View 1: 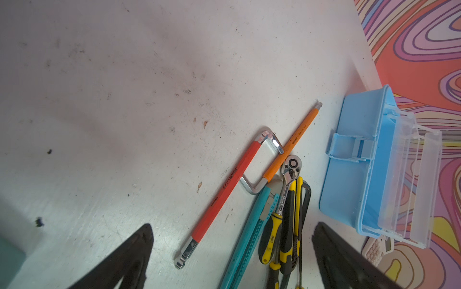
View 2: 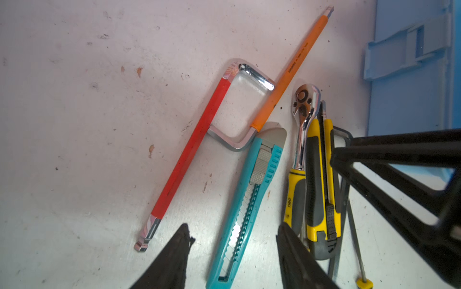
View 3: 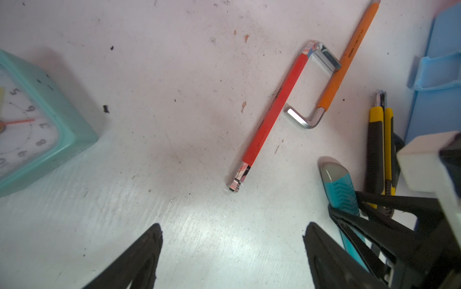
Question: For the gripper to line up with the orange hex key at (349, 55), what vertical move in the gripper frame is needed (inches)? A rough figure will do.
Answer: Up by 3 inches

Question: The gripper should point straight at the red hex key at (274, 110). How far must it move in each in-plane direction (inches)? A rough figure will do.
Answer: Right by 2 inches, up by 2 inches

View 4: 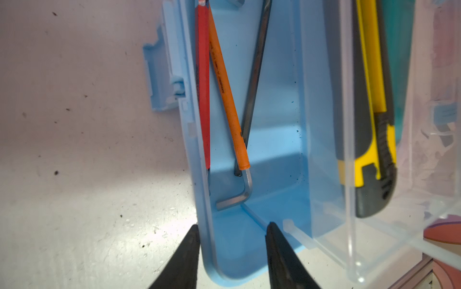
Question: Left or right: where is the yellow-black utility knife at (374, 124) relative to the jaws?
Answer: Right

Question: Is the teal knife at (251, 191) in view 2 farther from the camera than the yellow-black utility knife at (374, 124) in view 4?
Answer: Yes

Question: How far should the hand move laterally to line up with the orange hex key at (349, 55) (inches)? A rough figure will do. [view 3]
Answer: Right by 6 inches

